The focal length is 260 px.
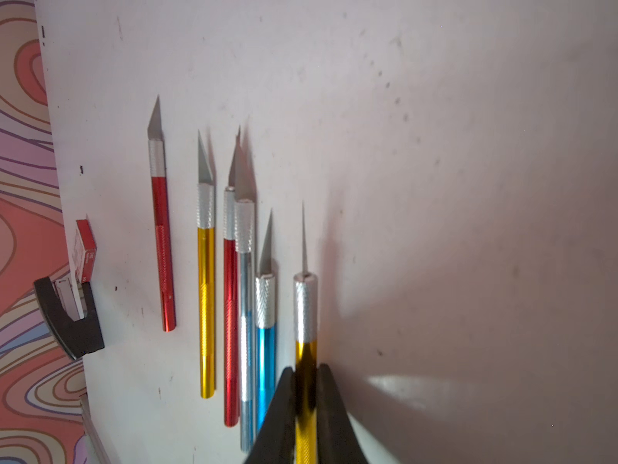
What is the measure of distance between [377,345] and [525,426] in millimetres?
39

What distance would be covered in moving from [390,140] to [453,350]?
0.057 metres

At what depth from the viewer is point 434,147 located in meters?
0.066

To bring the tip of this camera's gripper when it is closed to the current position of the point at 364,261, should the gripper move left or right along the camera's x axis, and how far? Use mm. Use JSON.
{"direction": "right", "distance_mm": 17}

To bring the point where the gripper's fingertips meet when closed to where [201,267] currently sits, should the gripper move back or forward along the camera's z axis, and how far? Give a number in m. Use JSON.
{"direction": "forward", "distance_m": 0.043}

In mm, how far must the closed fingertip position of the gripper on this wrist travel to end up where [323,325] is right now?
18

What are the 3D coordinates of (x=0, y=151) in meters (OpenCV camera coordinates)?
(-0.456, -0.110, 0.381)

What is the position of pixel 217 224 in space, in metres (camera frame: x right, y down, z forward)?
(-0.048, -0.004, 0.136)

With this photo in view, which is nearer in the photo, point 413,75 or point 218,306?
point 413,75

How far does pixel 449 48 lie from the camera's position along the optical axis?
0.061m

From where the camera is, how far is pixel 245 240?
0.115 meters

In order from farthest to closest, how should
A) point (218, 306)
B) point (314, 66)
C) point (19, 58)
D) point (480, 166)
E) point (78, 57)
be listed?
point (19, 58), point (78, 57), point (218, 306), point (314, 66), point (480, 166)

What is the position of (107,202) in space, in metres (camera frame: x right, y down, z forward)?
(-0.190, -0.026, 0.244)

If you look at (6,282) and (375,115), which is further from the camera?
(6,282)

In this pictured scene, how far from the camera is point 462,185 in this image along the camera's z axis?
6.3 centimetres

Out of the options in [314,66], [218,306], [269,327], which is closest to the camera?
[314,66]

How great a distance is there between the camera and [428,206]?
2.71 inches

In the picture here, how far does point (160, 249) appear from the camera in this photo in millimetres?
170

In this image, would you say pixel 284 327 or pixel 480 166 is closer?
pixel 480 166

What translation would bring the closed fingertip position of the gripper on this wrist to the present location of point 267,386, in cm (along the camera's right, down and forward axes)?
(-1.9, 1.3, 2.0)

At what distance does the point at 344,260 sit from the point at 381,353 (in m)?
0.031

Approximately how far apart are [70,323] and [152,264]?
0.217 meters

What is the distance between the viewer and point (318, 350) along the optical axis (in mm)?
103

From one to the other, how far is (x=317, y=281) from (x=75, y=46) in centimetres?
33.5

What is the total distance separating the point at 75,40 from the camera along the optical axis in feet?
0.814

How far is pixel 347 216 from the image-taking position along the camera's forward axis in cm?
8.5

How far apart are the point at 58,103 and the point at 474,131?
45.9 cm
